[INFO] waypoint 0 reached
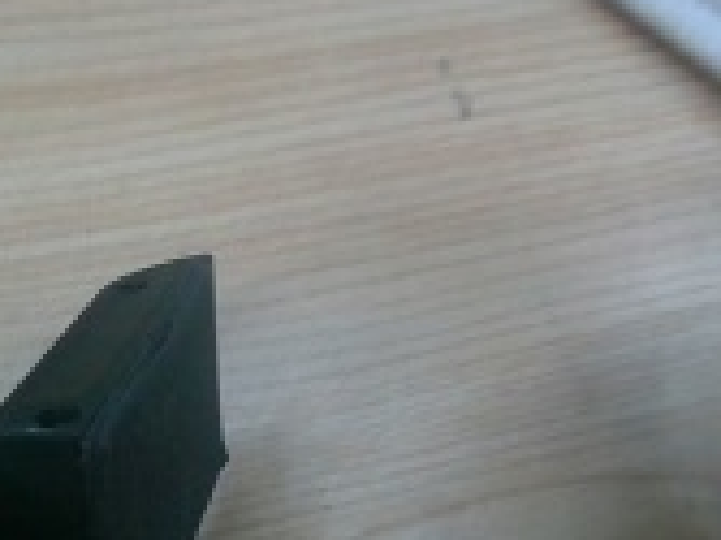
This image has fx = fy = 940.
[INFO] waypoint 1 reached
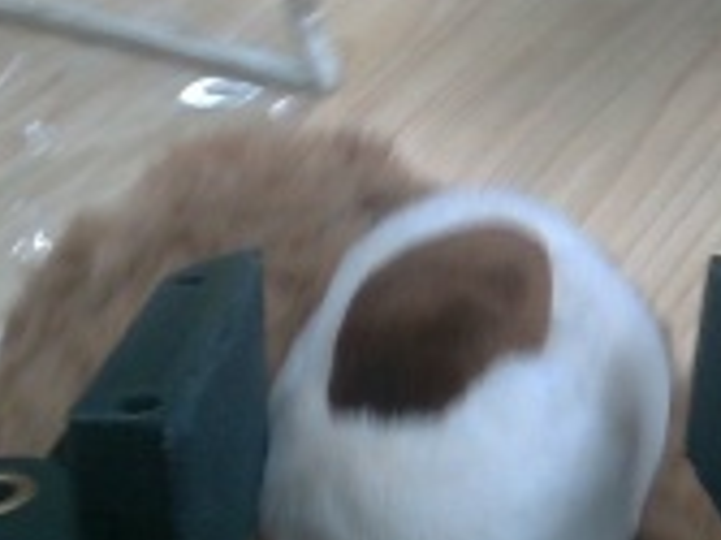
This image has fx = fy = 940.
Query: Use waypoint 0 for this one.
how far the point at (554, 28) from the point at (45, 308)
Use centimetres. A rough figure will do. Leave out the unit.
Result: 9
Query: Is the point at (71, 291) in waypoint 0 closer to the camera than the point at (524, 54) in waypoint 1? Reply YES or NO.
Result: YES
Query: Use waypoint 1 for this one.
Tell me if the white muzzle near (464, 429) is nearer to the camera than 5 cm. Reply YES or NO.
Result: NO
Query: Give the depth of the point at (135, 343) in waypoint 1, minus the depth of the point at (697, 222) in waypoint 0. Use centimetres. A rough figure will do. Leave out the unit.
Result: -4
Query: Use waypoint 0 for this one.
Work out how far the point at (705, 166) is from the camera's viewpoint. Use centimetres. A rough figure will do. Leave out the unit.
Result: 13
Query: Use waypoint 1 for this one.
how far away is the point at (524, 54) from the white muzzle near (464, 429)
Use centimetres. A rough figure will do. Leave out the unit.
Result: 24
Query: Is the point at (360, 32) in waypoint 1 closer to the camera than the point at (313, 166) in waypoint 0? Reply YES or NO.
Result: NO
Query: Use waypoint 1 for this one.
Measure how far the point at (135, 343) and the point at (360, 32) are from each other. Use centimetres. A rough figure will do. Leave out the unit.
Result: 25
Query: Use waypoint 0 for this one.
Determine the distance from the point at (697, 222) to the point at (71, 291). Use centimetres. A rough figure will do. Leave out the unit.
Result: 9
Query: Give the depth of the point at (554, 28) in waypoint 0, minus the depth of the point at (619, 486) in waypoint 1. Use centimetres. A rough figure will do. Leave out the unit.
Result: 4
